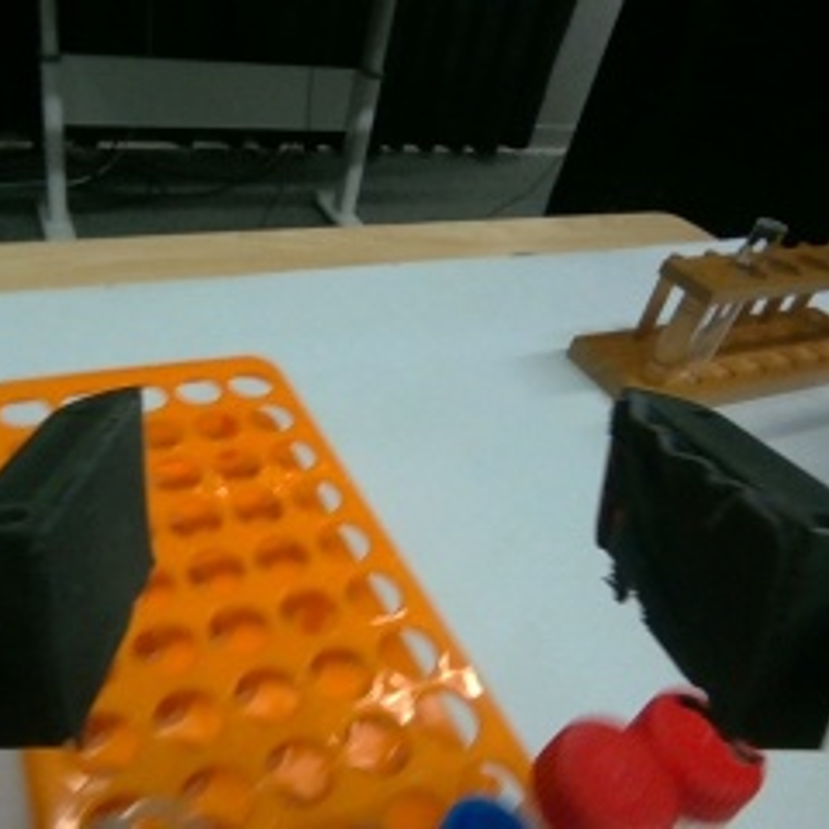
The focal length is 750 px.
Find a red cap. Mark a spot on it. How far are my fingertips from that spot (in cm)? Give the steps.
Where the fingertips would meet: pixel (371, 466), depth: about 11.4 cm
Red cap: pixel (599, 778), depth: about 11.9 cm
Forward = object depth - fingertip depth = 11.9 - 11.4 = 0.5 cm
Right of the fingertips: about 3.7 cm
Down from the fingertips: about 5.0 cm
Total distance = sqrt(forward^2 + right^2 + down^2) = sqrt(0.5^2 + 3.7^2 + 5.0^2) = 6.2 cm
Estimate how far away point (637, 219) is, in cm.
73.8
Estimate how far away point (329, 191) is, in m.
2.133
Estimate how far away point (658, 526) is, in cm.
8.8
